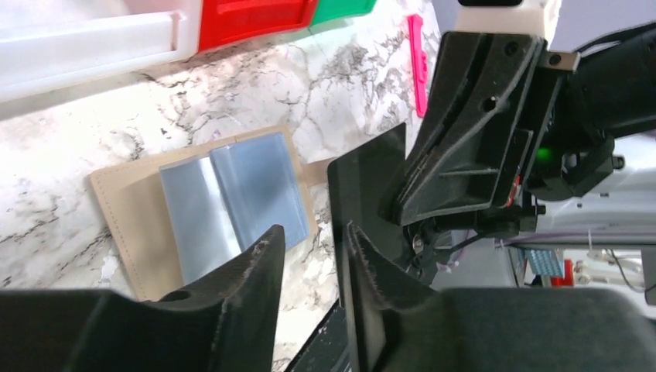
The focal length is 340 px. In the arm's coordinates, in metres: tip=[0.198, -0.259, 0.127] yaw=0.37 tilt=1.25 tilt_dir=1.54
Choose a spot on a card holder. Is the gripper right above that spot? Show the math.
Card holder: pixel (201, 203)
Spot straight below the gripper: (194, 240)
Error right in the picture ≈ 0.003 m
Error up in the picture ≈ 0.025 m
Picture right, in the arm's axes = (cos(yaw), sin(yaw)) = (cos(0.37), sin(0.37)) = (0.932, 0.362)
Picture up, in the arm's axes = (-sin(yaw), cos(yaw)) = (-0.362, 0.932)
Move = error right · picture right + error up · picture up = 0.003 · (0.932, 0.362) + 0.025 · (-0.362, 0.932) = (-0.006, 0.024) m
New position = tip + move = (0.198, -0.259) + (-0.006, 0.024) = (0.192, -0.235) m
Distance to move = √((-0.006)² + 0.024²) = 0.025 m
Lined up (within 0.02 m)? 0.025 ≥ 0.02, so no
